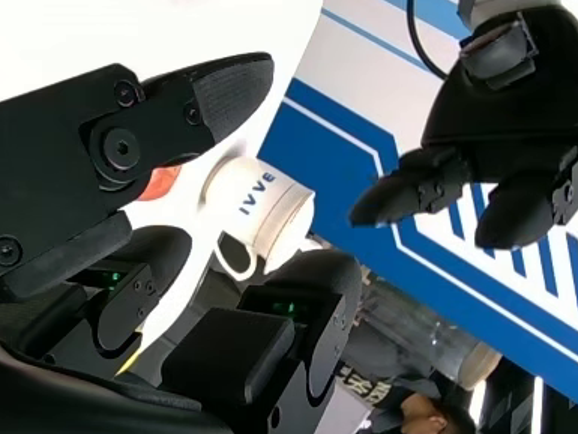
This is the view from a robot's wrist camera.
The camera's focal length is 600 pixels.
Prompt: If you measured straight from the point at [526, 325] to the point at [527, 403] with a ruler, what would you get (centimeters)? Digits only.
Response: 290.8

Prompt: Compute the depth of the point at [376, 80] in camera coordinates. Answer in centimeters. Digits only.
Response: 111.7

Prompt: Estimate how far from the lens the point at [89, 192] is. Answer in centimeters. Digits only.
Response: 8.1

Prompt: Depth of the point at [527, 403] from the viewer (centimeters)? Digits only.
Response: 366.7

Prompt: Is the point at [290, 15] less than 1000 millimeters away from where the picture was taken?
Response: yes

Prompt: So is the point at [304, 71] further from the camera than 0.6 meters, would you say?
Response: yes

